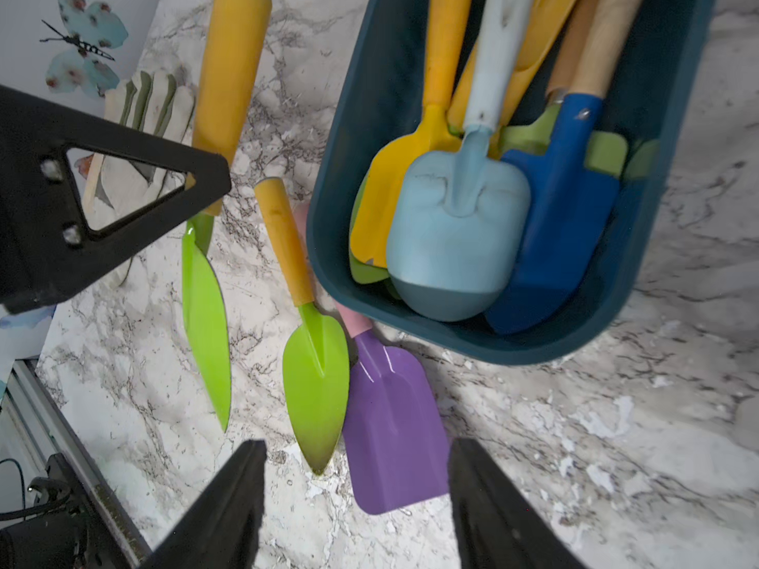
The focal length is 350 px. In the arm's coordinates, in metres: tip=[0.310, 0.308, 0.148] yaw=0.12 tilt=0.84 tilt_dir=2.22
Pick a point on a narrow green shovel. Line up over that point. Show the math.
Narrow green shovel: at (316, 354)
Going straight down, the gripper lands at: (461, 403)
Gap right in the image ≈ -0.108 m
Gap up in the image ≈ 0.027 m
Image right, in the arm's axes = (cos(yaw), sin(yaw)) = (cos(0.12), sin(0.12)) = (0.993, 0.120)
Image up, in the arm's axes = (-sin(yaw), cos(yaw)) = (-0.120, 0.993)
Move = gap right × image right + gap up × image up = -0.108 × (0.993, 0.120) + 0.027 × (-0.120, 0.993) = (-0.110, 0.014) m
New position = tip + move = (0.310, 0.308) + (-0.110, 0.014) = (0.200, 0.322) m
Length of the move = √((-0.110)² + 0.014²) = 0.111 m
Lined up already (within 0.02 m)? 0.111 ≥ 0.02, so no
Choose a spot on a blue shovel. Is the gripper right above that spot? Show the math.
Blue shovel: at (575, 193)
Going straight down, the gripper lands at: (461, 403)
Gap right in the image ≈ 0.071 m
Gap up in the image ≈ 0.106 m
Image right, in the arm's axes = (cos(yaw), sin(yaw)) = (cos(0.12), sin(0.12)) = (0.993, 0.120)
Image up, in the arm's axes = (-sin(yaw), cos(yaw)) = (-0.120, 0.993)
Move = gap right × image right + gap up × image up = 0.071 × (0.993, 0.120) + 0.106 × (-0.120, 0.993) = (0.058, 0.114) m
New position = tip + move = (0.310, 0.308) + (0.058, 0.114) = (0.368, 0.422) m
Length of the move = √(0.058² + 0.114²) = 0.128 m
Lined up (within 0.02 m)? 0.128 ≥ 0.02, so no
